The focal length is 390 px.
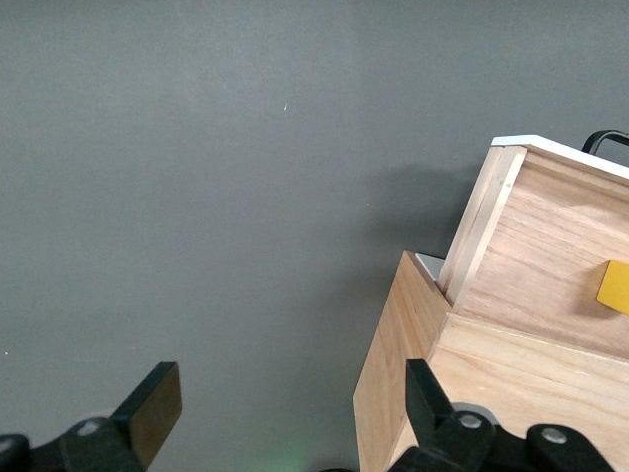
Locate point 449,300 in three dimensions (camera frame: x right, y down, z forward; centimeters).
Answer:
(13.5, 6.5, 38.6)

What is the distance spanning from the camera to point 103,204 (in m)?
0.546

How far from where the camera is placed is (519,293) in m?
0.430

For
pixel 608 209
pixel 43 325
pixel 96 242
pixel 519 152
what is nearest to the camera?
pixel 519 152

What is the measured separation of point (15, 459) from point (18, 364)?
679 millimetres

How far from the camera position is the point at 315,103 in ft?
1.648

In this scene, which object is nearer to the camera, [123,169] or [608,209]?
[608,209]

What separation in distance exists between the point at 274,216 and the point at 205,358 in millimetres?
256

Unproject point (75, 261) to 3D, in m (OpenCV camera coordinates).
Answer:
(-0.352, 0.038, 0.571)

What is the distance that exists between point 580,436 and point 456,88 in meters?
0.477

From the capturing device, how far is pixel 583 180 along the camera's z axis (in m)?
0.371

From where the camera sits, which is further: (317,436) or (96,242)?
(317,436)

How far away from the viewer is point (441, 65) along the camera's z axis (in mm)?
486

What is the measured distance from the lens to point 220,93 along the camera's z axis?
503 millimetres

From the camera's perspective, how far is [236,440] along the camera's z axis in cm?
64.8

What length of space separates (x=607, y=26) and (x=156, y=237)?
0.645 m

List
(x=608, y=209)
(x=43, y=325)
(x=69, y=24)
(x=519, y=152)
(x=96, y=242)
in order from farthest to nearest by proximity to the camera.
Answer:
(x=43, y=325), (x=96, y=242), (x=69, y=24), (x=608, y=209), (x=519, y=152)

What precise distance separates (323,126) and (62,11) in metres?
0.353

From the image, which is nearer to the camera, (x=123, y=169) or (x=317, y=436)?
(x=123, y=169)

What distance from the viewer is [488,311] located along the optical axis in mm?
438

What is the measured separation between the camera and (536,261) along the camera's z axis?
419 mm

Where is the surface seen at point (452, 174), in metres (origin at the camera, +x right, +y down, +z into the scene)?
(0.187, -0.083, 0.521)

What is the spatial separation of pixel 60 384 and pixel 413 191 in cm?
63.5
